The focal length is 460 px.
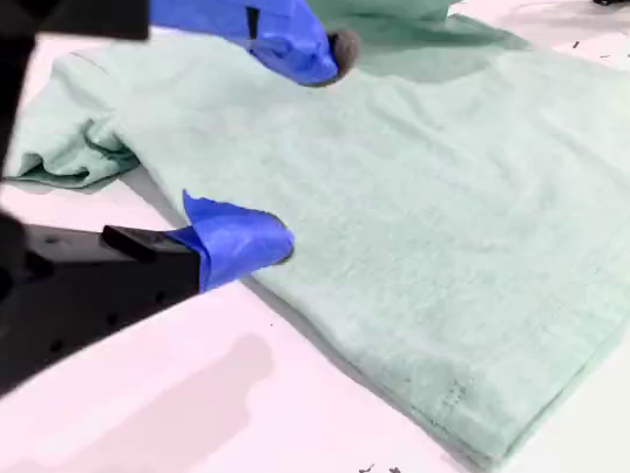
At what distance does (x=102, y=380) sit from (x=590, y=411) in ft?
0.76

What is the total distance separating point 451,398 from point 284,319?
93 mm

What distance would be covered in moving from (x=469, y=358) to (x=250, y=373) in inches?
4.26

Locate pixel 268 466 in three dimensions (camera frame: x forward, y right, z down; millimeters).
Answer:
(194, -20, 98)

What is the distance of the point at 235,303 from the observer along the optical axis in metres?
0.26

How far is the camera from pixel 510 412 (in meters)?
0.20

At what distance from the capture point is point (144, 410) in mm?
214

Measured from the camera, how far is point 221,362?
0.23m

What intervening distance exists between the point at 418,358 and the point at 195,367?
111 mm

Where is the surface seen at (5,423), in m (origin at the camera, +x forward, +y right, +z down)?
(0.210, -0.143, 0.086)

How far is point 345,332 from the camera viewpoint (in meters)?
0.24

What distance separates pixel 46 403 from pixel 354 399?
0.15m

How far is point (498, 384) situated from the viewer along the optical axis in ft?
0.70

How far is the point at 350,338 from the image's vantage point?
234mm

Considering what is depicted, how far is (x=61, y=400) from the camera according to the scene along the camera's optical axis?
0.22 m

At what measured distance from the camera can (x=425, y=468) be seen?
0.627 feet

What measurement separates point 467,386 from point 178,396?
0.449ft

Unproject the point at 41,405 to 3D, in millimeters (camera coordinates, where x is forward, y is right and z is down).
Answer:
(216, -130, 80)
